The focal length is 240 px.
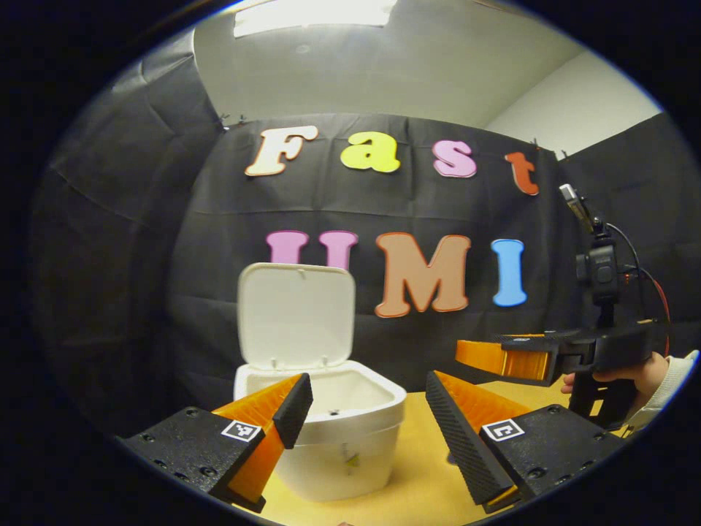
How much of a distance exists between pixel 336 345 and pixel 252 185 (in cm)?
73.1

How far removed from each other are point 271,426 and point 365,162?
888 mm

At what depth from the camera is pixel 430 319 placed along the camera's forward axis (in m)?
0.70

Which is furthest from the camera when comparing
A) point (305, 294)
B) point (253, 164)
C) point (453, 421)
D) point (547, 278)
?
point (253, 164)

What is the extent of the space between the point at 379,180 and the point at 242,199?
0.51 metres

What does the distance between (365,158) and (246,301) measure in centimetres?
73.6

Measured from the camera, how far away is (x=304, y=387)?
13.1cm

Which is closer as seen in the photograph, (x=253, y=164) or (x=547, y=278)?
(x=547, y=278)

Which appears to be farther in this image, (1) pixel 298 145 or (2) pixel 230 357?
(1) pixel 298 145

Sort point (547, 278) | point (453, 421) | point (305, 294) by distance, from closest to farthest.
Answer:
point (453, 421) → point (305, 294) → point (547, 278)

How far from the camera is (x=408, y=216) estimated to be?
2.458 ft

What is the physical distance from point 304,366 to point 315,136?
930 mm

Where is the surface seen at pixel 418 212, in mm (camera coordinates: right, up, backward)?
(232, 199, -752)

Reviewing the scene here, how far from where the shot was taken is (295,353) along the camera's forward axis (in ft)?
1.11

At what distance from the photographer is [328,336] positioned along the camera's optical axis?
1.187 ft

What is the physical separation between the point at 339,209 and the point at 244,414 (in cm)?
73.6

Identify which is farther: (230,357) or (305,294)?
(230,357)

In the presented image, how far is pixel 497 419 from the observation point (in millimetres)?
63

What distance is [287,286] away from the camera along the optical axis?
336 millimetres

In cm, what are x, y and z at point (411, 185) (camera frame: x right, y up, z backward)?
(21.7, 32.3, -77.6)

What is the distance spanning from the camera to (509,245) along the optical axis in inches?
27.32

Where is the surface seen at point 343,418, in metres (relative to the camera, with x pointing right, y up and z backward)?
(-0.011, -0.172, -0.177)

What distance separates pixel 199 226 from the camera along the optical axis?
2.448 ft
